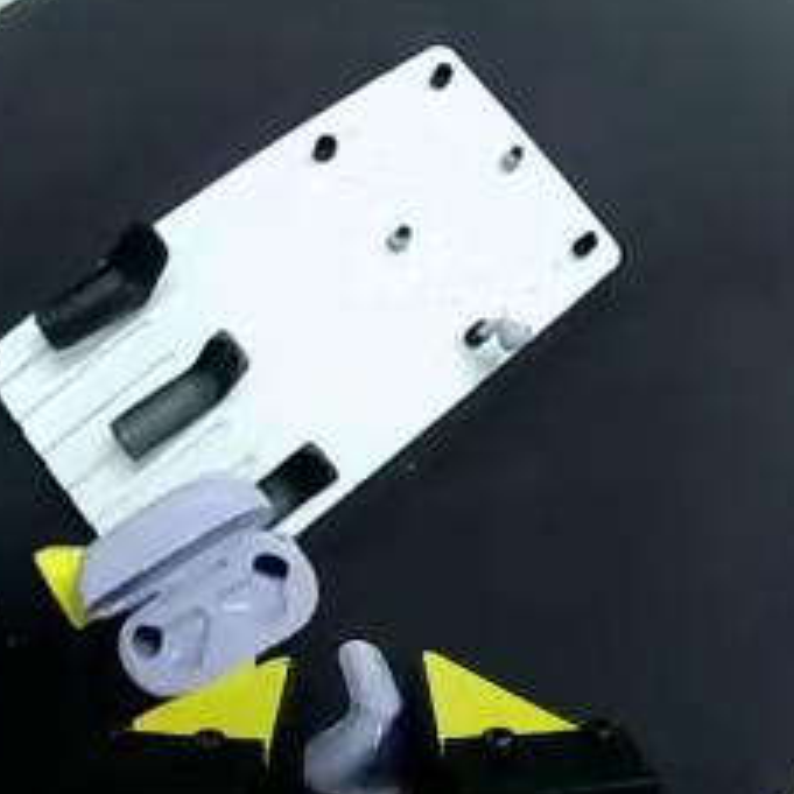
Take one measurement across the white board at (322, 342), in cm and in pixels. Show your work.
True size ≈ 15.9 cm
Opposite edges: (209, 185), (399, 449)
Apparent size = √((399 − 209)² + (449 − 185)²) = 325 px
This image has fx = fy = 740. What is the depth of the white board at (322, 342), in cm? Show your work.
Depth = focal length × true size ÷ apparent size = 740 × 15.9 ÷ 325 = 36.2 cm
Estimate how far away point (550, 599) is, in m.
0.35
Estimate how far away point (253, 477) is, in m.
0.33
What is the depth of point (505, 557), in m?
0.35
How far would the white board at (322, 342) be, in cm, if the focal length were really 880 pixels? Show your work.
Depth = focal length × true size ÷ apparent size = 880 × 15.9 ÷ 325 = 43.1 cm
